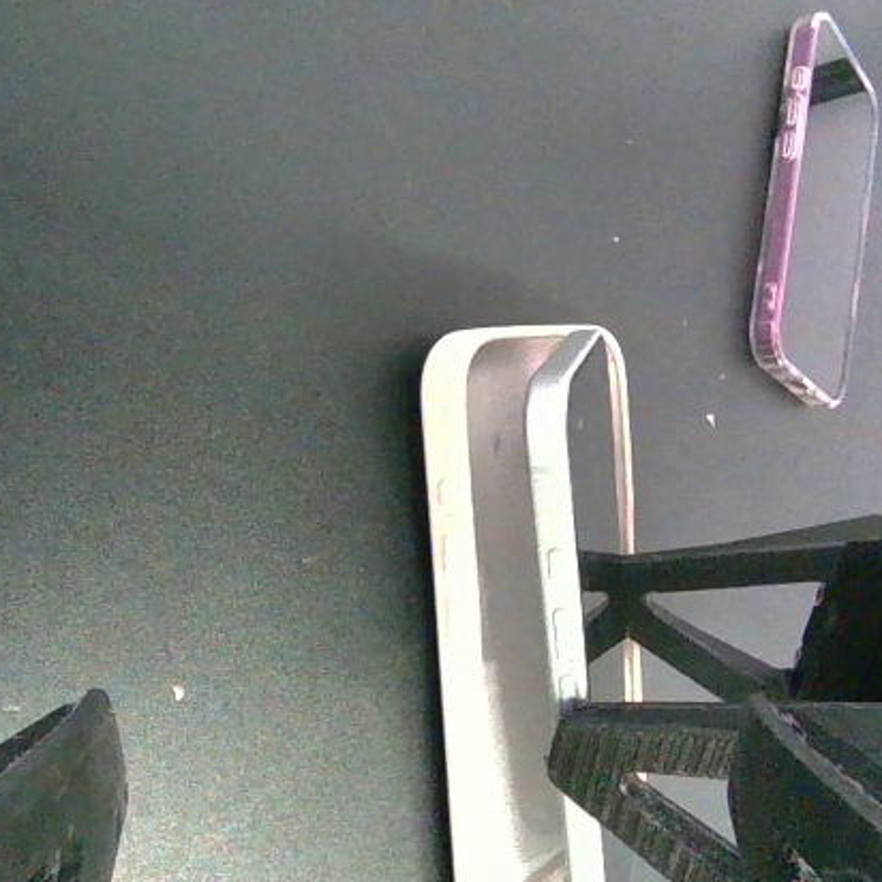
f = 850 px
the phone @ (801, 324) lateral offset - Right by 148 mm
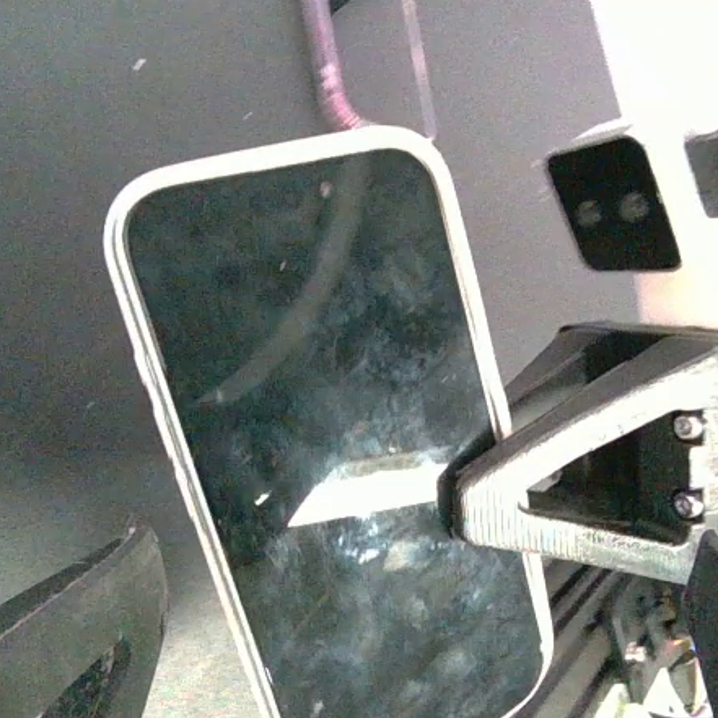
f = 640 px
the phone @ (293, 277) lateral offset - Left by 29 mm
